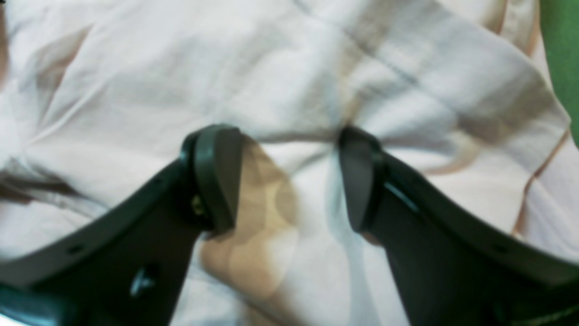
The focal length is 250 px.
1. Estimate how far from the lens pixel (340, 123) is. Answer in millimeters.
Approximately 113 mm.
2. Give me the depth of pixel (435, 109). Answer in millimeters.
Approximately 111 mm.
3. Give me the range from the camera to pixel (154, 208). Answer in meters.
Approximately 0.070 m.
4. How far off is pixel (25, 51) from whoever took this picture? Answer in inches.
Approximately 5.1 in.
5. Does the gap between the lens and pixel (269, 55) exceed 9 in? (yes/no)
No.
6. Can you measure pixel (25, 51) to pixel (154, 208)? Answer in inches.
Approximately 5.6 in.
